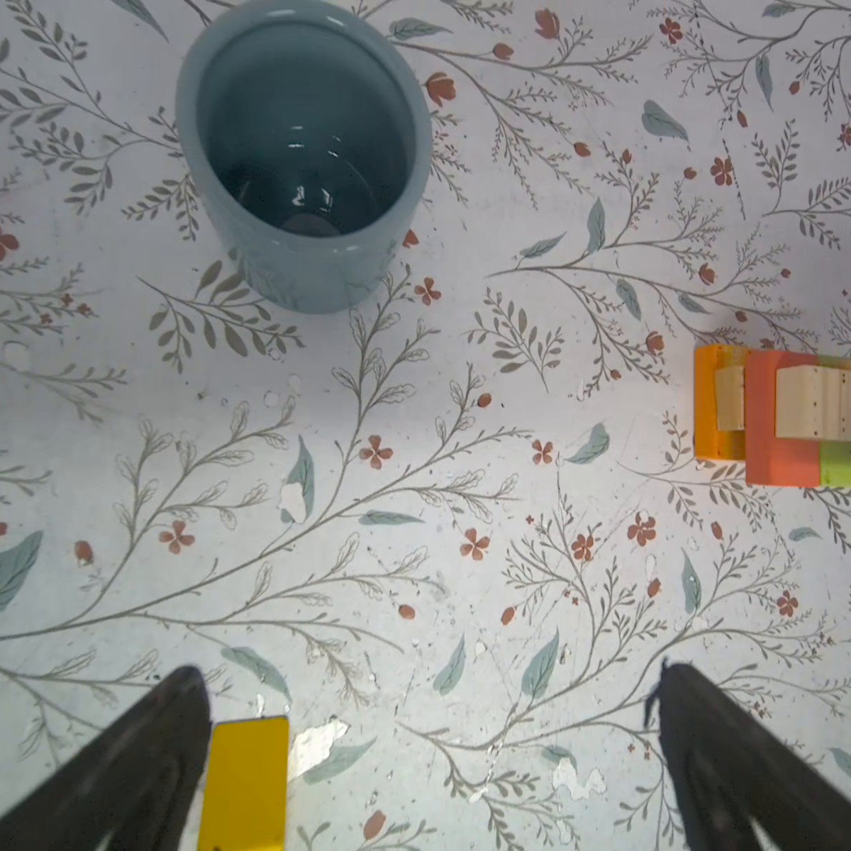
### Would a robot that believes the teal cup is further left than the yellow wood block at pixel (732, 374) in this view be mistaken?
no

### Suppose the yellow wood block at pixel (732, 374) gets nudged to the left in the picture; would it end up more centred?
yes

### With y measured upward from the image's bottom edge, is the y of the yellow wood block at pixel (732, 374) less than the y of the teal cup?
yes

